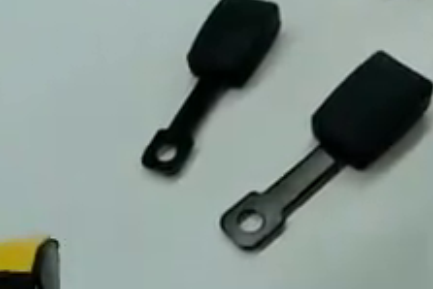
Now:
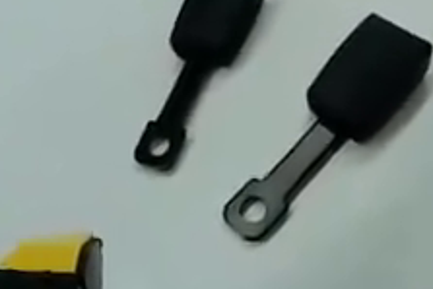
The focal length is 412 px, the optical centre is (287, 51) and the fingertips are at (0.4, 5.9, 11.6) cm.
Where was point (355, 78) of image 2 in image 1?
[359, 109]
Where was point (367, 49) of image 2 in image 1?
[372, 83]
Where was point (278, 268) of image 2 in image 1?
[273, 278]
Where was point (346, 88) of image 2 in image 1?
[349, 117]
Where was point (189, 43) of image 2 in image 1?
[204, 63]
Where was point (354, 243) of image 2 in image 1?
[345, 260]
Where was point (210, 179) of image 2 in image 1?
[212, 189]
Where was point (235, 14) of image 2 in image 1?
[251, 40]
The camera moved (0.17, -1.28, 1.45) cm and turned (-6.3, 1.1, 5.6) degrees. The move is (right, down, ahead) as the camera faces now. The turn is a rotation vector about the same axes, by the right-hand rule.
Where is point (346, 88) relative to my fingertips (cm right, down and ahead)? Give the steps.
Same point in image 1: (349, 117)
Lens distortion: small
Without the rotation = (349, 117) rotated by (6.3, -1.1, -5.6) degrees = (344, 65)
Shift in y = 65 - 88 = -23 px
Pixels from centre = 65 - 51 = 14 px
Depth = (focal length * move down - pixels from centre * move ahead) / shift = (412 * (-1.28) - 14 * 1.45) / (-23) = (-527.36 - 20.3) / (-23) = -547.66 / (-23) = 23.8 cm
Right of the camera = (x - centre x) * depth / focal length = (346 - 287) * 23.8 / 412 = 3.4 cm
Down from the camera = (y - centre y) * depth / focal length = (88 - 51) * 23.8 / 412 = 2.1 cm
Offset = (right, down, depth) - fingertips = (3.4, 2.1, 23.8) - (0.4, 5.9, 11.6) = (3.0, -3.8, 12.2) cm
If I closed now, would that point be between the fingertips? no
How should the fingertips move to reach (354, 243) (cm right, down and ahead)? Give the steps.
Same point in image 1: (345, 260)
Lens distortion: too large to triangulate
Depth ~ 19.3 cm
Right of the camera ~ 3.4 cm
Down from the camera ~ 9.8 cm
Offset = (right, down, depth) - fingertips = (3.4, 9.8, 19.3) - (0.4, 5.9, 11.6) = (3.0, 3.9, 7.7) cm
If I closed now, would that point be between the fingertips? no
